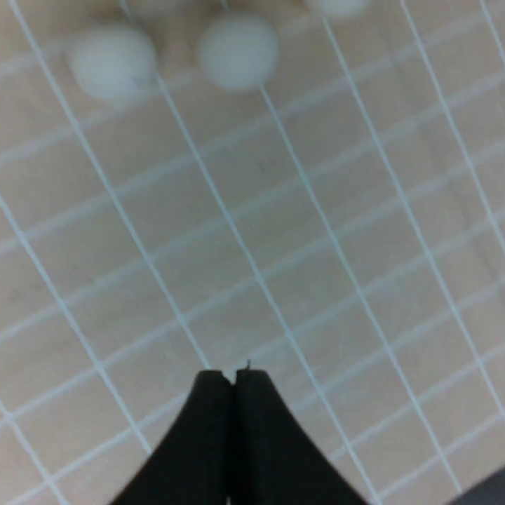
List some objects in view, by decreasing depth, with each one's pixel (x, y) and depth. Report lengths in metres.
1. white ball: [239, 51]; 0.311 m
2. white ball: [111, 64]; 0.291 m

